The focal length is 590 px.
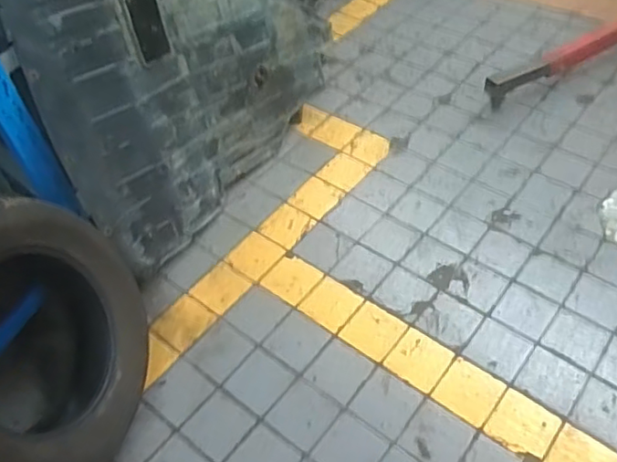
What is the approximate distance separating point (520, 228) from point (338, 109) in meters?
0.862

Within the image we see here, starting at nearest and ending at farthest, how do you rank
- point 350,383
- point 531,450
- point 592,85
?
point 531,450
point 350,383
point 592,85

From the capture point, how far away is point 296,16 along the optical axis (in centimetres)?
210.3

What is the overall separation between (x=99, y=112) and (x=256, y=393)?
857 millimetres

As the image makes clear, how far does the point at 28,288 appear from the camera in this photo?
5.386 ft

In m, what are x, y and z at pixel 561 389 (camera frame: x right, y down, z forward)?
(0.655, 0.409, 1.510)

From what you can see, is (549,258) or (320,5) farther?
(320,5)

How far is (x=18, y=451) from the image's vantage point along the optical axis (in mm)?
1235

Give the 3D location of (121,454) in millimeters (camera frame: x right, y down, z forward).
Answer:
(-462, 554, 1489)

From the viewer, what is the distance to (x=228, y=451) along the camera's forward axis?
4.958 ft

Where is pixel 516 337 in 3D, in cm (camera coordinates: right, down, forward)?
(57.8, 29.5, 162.9)

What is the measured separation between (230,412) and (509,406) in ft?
2.387

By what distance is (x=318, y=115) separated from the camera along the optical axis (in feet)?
7.562

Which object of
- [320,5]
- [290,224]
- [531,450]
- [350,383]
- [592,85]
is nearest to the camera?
[531,450]

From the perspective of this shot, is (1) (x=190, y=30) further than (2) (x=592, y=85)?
No

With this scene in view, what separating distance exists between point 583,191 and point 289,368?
114.2 centimetres

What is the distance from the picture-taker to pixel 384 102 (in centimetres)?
235.5

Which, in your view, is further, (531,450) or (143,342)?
(143,342)

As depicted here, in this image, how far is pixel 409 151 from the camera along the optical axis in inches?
84.26

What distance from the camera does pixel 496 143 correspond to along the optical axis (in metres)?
2.128

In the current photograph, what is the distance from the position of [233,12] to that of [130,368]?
1.137 metres

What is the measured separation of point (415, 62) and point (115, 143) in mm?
1402

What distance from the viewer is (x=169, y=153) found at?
5.823 ft
